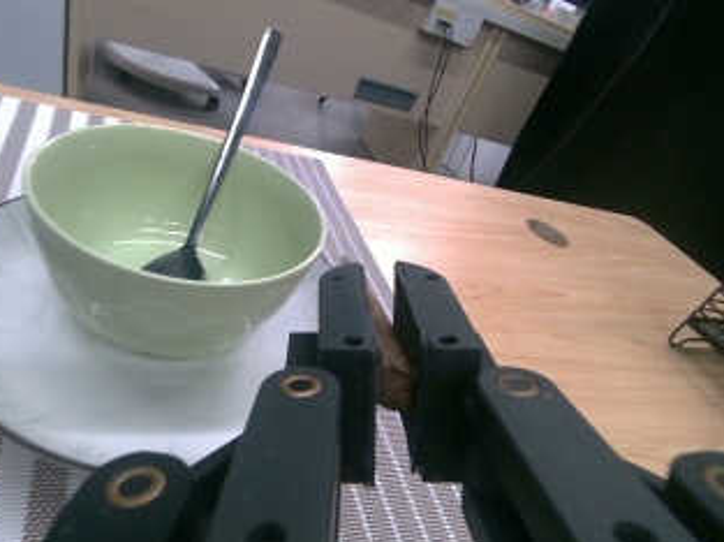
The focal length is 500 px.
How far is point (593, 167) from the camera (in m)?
1.52
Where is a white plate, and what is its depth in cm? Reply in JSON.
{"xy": [95, 401], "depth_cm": 19.5}
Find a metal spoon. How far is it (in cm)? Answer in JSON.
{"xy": [176, 265], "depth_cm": 22.4}
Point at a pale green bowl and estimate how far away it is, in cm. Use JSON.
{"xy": [116, 177], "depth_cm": 23.6}
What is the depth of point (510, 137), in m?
1.78
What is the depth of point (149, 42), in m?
1.32
